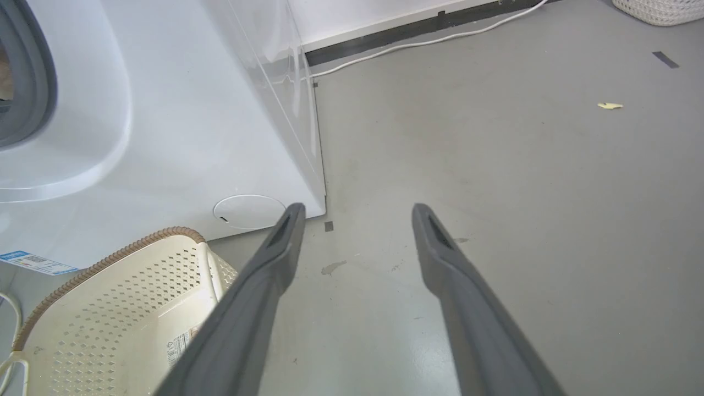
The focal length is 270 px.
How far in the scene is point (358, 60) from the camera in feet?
2.519

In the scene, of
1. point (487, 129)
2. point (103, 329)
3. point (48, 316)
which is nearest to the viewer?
point (48, 316)

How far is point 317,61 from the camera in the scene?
800 mm

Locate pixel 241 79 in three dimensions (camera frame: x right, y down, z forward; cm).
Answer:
(-10.1, -10.9, 25.4)

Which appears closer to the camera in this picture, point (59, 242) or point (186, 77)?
point (186, 77)

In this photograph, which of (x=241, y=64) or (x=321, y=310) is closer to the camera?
(x=241, y=64)

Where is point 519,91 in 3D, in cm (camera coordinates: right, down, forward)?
(38.2, -22.9, 58.9)

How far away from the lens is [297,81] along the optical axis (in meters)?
0.519

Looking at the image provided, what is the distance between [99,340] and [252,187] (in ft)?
1.191

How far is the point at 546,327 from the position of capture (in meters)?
0.358

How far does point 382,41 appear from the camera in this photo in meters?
0.766

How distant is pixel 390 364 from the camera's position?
1.218ft

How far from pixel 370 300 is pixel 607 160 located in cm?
49.1

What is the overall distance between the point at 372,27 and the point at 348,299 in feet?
2.288

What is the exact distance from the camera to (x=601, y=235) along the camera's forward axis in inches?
15.87

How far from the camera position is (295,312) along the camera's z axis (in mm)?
436

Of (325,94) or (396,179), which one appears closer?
(396,179)

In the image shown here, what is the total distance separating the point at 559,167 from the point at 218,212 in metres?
0.597

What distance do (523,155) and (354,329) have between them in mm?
439

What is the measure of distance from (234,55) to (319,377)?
16.42 inches

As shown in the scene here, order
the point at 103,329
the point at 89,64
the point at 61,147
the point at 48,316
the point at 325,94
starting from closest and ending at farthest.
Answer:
the point at 89,64
the point at 61,147
the point at 48,316
the point at 103,329
the point at 325,94

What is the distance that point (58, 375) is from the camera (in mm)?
348

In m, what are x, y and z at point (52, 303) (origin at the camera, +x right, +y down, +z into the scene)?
(-0.420, 0.157, 0.360)
